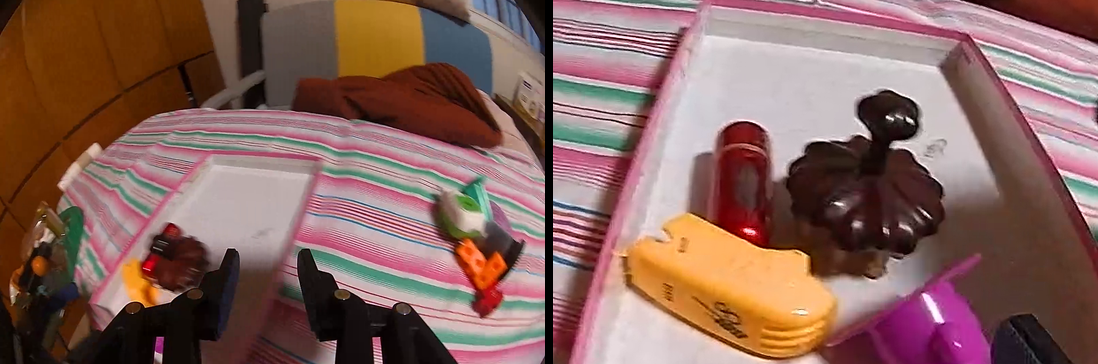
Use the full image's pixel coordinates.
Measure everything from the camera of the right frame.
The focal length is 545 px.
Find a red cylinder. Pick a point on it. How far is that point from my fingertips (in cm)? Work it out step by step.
Where the fingertips would meet: at (762, 297), depth ≈ 13.1 cm
Red cylinder: at (744, 174), depth ≈ 21.4 cm
Ahead = object depth - fingertip depth = 21.4 - 13.1 = 8.3 cm
Right of the fingertips ≈ -0.7 cm
Down from the fingertips ≈ -2.7 cm
Straight-line distance = √(ahead² + right² + down²) = √(8.3² + (-0.7)² + (-2.7)²) = 8.8 cm
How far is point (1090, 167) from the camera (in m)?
0.306
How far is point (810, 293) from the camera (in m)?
0.168
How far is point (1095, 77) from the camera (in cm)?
43.8
